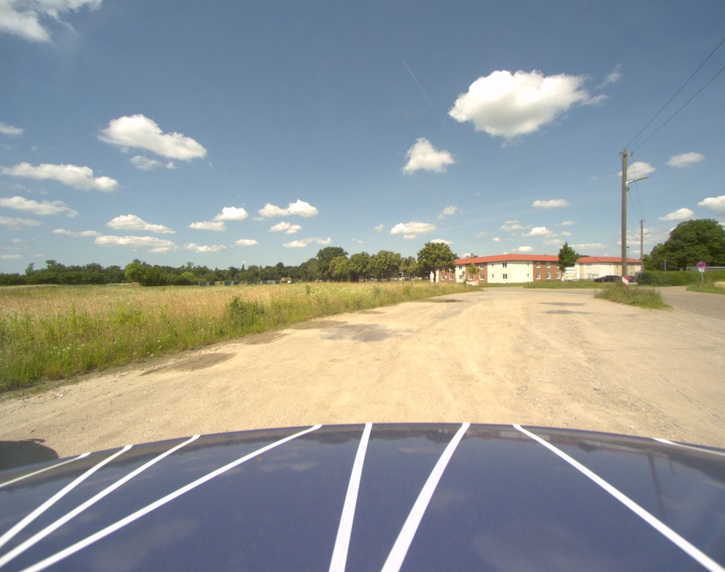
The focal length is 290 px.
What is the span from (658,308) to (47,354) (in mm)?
19663

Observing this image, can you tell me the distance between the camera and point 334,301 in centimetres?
1399

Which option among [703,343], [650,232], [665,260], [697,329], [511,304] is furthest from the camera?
[665,260]

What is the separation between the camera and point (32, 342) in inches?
244

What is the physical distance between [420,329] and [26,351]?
912 cm

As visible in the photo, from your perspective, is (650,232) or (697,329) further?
(650,232)

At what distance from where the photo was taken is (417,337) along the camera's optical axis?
27.5 feet

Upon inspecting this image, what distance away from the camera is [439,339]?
7.99 m

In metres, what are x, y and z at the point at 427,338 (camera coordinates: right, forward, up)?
(1.87, 8.13, -1.49)

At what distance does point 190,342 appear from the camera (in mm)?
7552

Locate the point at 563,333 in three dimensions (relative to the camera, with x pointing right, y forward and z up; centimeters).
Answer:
(576, 808, -136)

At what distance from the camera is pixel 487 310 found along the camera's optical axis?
46.5 ft

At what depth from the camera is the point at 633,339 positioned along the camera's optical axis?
7.06m

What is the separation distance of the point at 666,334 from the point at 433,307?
965 centimetres

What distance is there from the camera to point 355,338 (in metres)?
8.52

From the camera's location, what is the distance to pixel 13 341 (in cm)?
595

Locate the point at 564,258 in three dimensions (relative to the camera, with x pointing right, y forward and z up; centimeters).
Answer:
(2968, 4118, 399)

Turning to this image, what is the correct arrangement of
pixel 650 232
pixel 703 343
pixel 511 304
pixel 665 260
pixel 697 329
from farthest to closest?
pixel 665 260 → pixel 650 232 → pixel 511 304 → pixel 697 329 → pixel 703 343

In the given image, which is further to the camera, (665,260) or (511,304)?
(665,260)

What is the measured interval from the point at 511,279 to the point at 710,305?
59015mm

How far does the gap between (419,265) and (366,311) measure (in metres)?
53.2

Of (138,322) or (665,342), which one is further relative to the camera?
(138,322)

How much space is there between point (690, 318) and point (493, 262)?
66.7 meters
